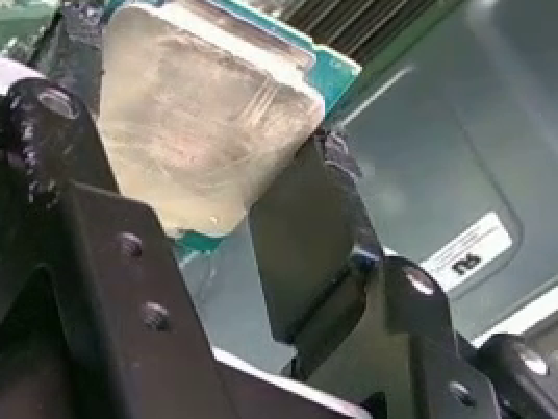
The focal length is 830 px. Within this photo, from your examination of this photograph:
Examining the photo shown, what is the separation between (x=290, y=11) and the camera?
1.067 feet

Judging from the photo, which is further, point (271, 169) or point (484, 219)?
point (484, 219)

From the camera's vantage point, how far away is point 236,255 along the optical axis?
0.360 m

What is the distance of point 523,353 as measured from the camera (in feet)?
0.391

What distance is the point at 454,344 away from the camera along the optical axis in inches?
4.48

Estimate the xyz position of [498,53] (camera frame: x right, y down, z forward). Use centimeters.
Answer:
(7.7, -5.6, 30.7)

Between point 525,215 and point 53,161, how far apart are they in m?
0.188

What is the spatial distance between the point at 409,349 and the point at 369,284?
0.024 metres

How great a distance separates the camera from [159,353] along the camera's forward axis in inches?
2.92

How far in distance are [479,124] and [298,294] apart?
0.175 meters

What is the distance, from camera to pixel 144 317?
0.256 feet

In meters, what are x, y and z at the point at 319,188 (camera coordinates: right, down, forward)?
(0.007, -0.004, 0.144)

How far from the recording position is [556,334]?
0.756 feet

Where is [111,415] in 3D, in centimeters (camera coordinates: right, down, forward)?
(-1.4, 1.7, 6.7)

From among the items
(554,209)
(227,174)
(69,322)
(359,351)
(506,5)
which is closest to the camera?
(69,322)

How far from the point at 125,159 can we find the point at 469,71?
0.192 meters

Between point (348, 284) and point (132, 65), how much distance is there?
51 millimetres

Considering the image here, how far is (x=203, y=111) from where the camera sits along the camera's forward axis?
145 mm

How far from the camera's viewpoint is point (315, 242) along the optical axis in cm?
13.8

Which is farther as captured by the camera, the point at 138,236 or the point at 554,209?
the point at 554,209

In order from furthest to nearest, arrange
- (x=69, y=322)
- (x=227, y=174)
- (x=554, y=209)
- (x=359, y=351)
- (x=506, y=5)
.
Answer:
(x=506, y=5) > (x=554, y=209) > (x=227, y=174) > (x=359, y=351) > (x=69, y=322)

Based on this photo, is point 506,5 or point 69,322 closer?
point 69,322

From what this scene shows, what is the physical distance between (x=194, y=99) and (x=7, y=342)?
2.54 inches
